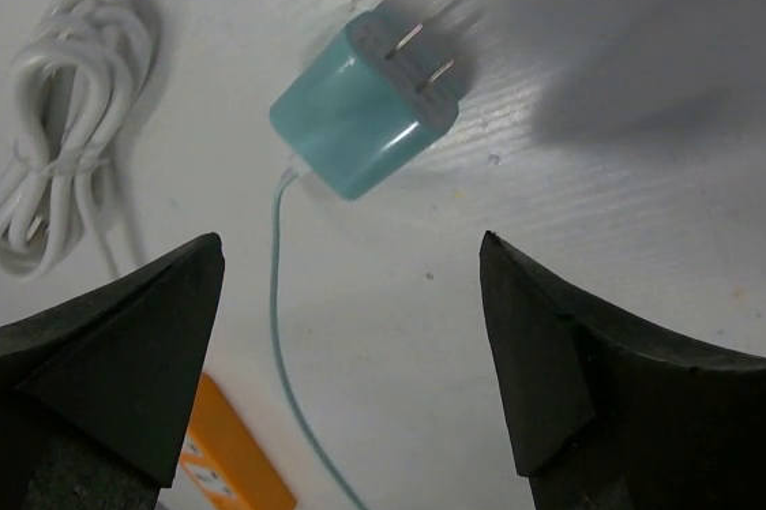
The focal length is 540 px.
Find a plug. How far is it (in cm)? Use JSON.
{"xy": [371, 104], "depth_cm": 15.2}
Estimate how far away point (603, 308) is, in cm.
9.3
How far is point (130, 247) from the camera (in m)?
0.30
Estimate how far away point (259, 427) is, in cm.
36.2
